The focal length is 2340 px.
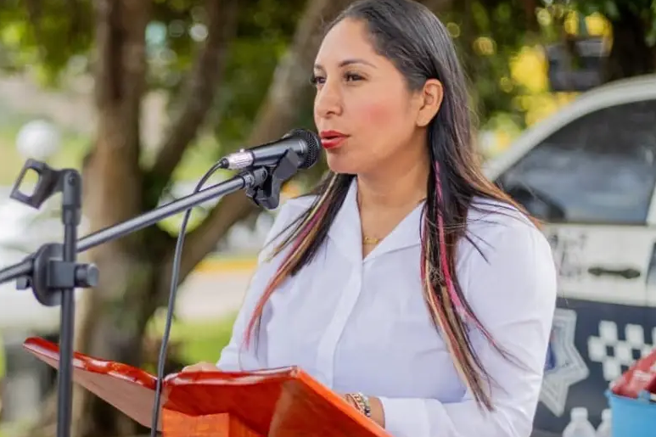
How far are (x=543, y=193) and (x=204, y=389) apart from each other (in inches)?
231

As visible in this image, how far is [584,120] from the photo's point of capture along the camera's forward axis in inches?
362

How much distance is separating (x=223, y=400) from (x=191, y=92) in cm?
1213

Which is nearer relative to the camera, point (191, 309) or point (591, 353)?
point (591, 353)

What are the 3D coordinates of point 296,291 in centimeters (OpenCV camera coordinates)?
(-6, 14, 461)

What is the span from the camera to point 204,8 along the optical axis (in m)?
17.2

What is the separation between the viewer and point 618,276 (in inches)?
330

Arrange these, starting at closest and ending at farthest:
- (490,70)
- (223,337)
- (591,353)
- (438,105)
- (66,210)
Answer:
1. (66,210)
2. (438,105)
3. (591,353)
4. (490,70)
5. (223,337)

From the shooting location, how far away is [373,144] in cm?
439

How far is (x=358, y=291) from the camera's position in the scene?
442cm

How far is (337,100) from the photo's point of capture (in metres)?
4.36

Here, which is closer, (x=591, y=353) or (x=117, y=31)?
(x=591, y=353)

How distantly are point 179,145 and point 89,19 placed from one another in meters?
2.46

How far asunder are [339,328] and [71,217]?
102 cm

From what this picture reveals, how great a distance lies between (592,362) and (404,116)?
13.5ft

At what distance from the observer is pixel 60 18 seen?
686 inches

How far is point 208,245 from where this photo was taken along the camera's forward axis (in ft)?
45.2

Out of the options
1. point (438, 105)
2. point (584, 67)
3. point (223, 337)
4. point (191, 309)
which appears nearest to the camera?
point (438, 105)

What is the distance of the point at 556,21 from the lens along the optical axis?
40.7 feet

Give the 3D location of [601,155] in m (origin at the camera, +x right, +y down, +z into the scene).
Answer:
(1.06, -0.24, 9.07)

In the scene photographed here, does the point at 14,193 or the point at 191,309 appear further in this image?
the point at 191,309

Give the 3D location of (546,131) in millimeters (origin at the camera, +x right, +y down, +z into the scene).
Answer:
(867, -344, 9310)

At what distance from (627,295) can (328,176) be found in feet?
11.4
